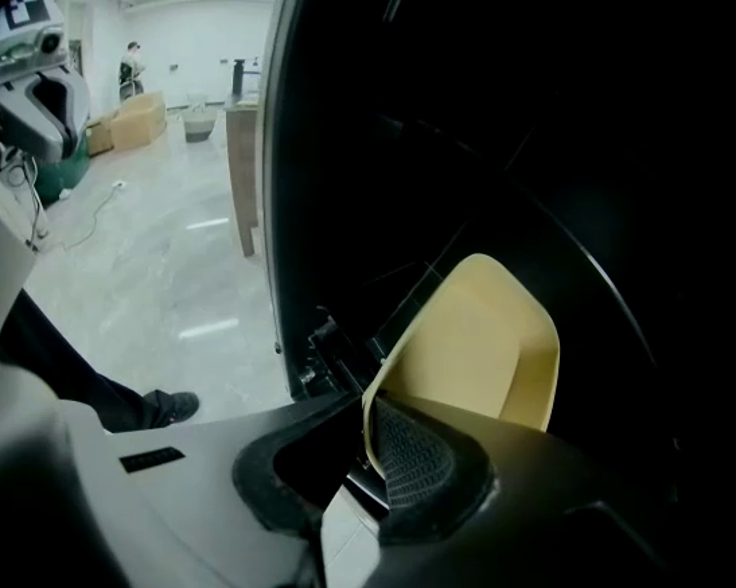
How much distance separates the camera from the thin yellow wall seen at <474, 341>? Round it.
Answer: ~16 centimetres.
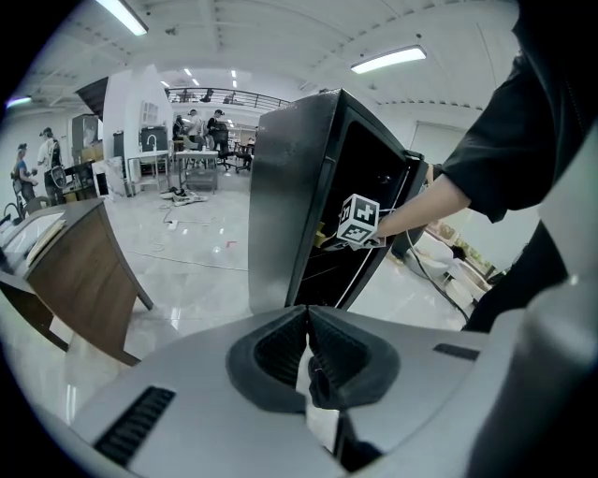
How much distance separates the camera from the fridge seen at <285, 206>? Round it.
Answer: ~30 centimetres.
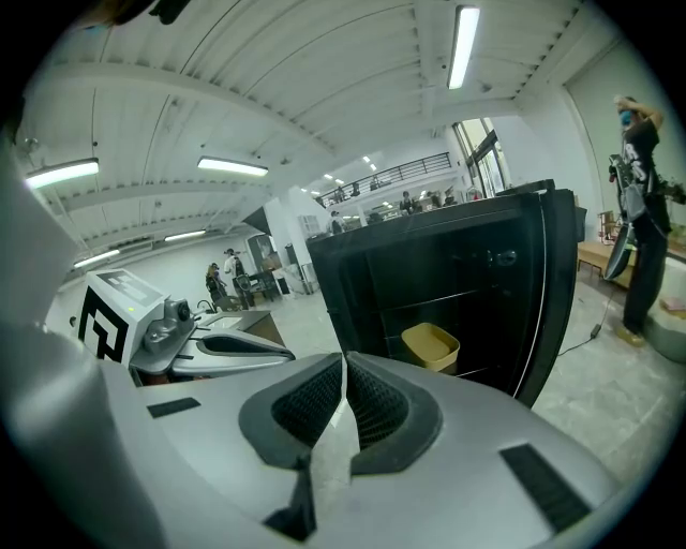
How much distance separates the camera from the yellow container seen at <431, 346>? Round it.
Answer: ~43 centimetres.
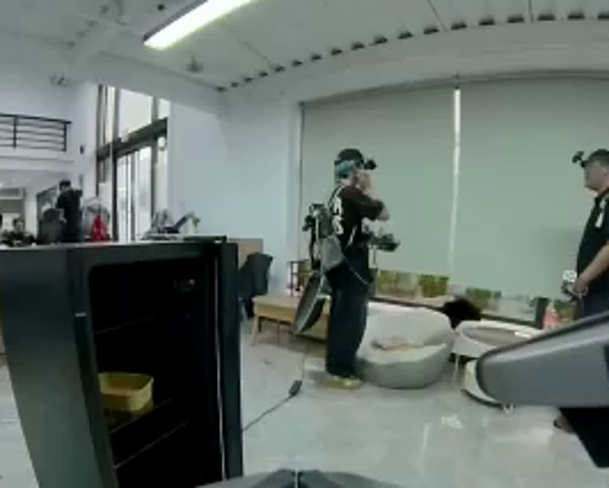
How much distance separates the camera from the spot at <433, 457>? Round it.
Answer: ~149 centimetres.
